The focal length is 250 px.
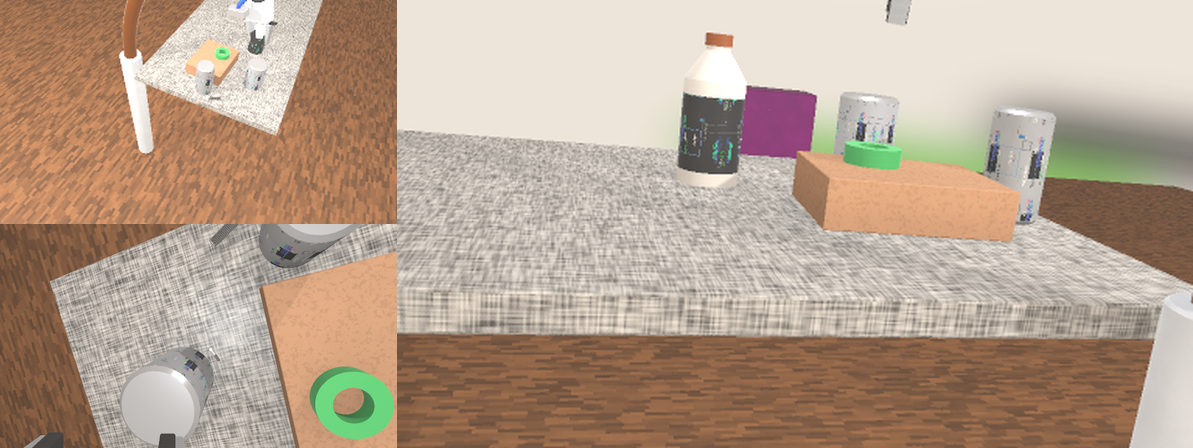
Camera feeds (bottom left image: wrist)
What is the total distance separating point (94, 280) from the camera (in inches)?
12.91

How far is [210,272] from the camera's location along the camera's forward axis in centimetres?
30.1

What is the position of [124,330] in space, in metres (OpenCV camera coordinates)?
(-0.100, -0.008, 0.329)

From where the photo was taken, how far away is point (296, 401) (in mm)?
253

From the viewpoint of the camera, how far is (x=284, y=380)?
0.827 ft

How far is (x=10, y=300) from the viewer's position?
3.842 ft

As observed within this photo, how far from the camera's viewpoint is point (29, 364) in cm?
119.4

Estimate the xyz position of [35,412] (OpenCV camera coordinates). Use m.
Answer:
(-0.828, 0.388, 1.220)

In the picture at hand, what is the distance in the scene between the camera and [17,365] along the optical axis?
1206mm

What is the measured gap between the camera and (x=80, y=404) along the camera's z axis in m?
1.169

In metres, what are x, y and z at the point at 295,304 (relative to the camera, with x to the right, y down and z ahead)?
(0.091, -0.030, 0.242)

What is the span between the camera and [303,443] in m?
0.256
